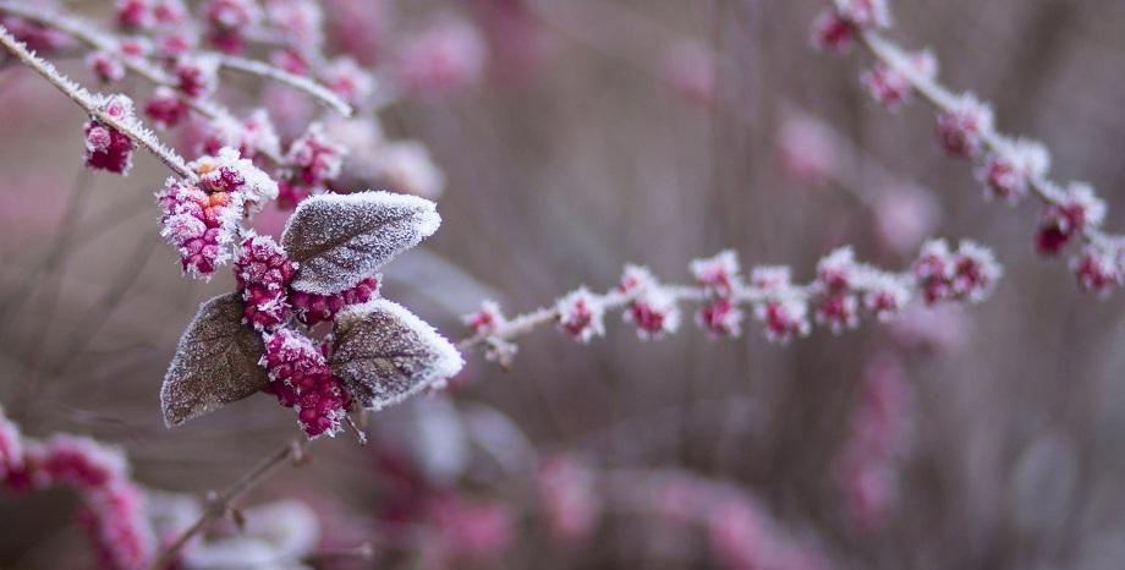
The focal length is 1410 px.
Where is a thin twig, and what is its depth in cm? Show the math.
Position in the image: (949, 103)
Edge pixels: (861, 32), (1106, 242)
Size in pixels = √((1106 − 861)² + (242 − 32)²) = 323 px
Actual size ≈ 6.3 cm
Depth = focal length × actual size ÷ size in pixels = 1410 × 6.3 ÷ 323 = 27.5 cm
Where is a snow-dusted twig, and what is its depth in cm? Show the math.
Position in the image: (758, 291)
Edge pixels: (468, 324), (1000, 273)
Size in pixels = √((1000 − 468)² + (324 − 273)²) = 534 px
Actual size ≈ 10.3 cm
Depth = focal length × actual size ÷ size in pixels = 1410 × 10.3 ÷ 534 = 27.2 cm
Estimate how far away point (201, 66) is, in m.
0.264
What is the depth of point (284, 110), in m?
0.369
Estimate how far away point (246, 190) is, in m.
0.222
